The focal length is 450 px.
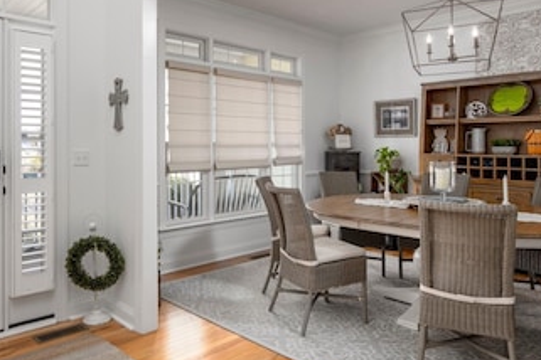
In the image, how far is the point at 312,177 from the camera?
6.32 meters

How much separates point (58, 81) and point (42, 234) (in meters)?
1.08

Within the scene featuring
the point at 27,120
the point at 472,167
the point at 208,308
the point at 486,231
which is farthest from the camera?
the point at 472,167

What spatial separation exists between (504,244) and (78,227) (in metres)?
2.63

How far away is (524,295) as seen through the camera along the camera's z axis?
4087 mm

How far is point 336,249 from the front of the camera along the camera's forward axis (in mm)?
3276

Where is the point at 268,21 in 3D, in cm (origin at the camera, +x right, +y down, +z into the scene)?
(-6, -201, 549)

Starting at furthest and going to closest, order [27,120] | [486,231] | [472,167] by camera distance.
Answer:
[472,167], [27,120], [486,231]

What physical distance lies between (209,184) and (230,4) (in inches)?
82.0

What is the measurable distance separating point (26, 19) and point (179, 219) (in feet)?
8.50

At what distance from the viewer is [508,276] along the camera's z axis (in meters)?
2.36

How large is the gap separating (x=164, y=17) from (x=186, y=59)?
0.50 metres

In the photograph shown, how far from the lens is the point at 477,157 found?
5.45 m

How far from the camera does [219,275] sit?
446cm

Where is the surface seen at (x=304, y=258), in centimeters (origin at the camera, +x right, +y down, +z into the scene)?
(20, 51, 310)

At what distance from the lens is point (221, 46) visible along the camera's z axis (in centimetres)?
507

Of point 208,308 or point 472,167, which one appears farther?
point 472,167

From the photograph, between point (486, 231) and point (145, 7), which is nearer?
point (486, 231)

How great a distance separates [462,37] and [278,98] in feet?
7.50

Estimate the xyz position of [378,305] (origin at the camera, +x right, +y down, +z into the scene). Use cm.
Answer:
(80, 96, 372)

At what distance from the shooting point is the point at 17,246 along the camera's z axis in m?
2.82

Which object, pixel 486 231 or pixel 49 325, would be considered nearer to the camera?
pixel 486 231

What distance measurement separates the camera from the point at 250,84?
211 inches
